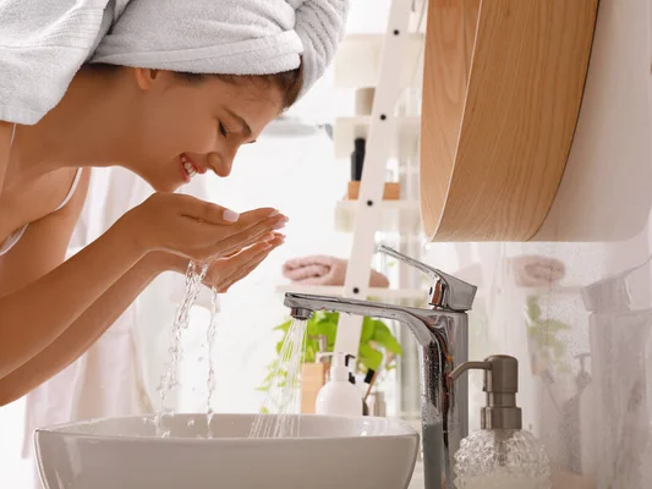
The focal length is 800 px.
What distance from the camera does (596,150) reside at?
694 millimetres

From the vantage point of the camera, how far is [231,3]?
1.01m

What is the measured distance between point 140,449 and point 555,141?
0.47 m

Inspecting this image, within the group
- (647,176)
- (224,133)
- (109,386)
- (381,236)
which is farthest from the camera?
(381,236)

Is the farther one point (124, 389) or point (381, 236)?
point (381, 236)

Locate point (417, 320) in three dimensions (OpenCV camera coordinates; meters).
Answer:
(0.09, 0.08, 0.81)

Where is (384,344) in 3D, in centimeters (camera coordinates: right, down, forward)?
(18, 30, 239)

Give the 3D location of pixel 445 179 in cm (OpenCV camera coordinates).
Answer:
(15, -8, 102)

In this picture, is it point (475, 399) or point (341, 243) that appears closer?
point (475, 399)

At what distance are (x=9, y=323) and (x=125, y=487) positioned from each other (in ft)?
0.95

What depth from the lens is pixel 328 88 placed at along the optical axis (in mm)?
3533

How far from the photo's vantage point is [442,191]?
3.34 ft

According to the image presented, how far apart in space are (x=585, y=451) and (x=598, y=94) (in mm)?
312

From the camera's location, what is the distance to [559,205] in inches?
31.5

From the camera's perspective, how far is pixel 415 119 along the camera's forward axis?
6.74ft

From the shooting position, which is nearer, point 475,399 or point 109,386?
point 475,399

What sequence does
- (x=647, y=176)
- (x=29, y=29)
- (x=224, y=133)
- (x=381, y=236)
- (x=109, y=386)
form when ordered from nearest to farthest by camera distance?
(x=647, y=176), (x=29, y=29), (x=224, y=133), (x=109, y=386), (x=381, y=236)

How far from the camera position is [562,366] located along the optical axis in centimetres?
77

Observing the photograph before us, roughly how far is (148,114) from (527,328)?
0.58 meters

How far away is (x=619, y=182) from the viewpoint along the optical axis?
2.07ft

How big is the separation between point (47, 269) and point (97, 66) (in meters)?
0.44

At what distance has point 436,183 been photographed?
1058mm

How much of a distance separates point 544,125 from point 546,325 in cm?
21
